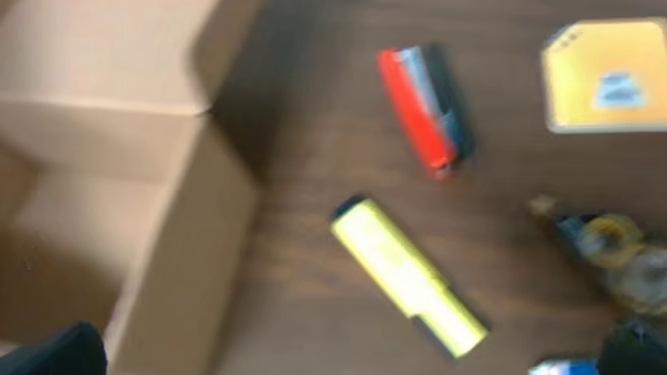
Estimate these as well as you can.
Distance between the spot at x=554, y=119 and the spot at x=550, y=12 please
[A] 2.3 centimetres [B] 4.6 centimetres [C] 9.3 centimetres [D] 19.0 centimetres
[C]
Distance between the spot at x=255, y=148 and the spot at x=537, y=210 please
[A] 19.6 centimetres [B] 12.5 centimetres
[A]
Distance between the spot at x=492, y=163 and the spot at x=223, y=21 please
[A] 18.8 centimetres [B] 82.7 centimetres [C] 39.4 centimetres
[A]
which one is more distant the spot at x=223, y=21 or the spot at x=255, y=148
[A] the spot at x=255, y=148 [B] the spot at x=223, y=21
[A]
camera to the spot at x=492, y=163 distance pls
[A] 17.2 centimetres [B] 8.8 centimetres [C] 33.9 centimetres [D] 66.7 centimetres
[C]
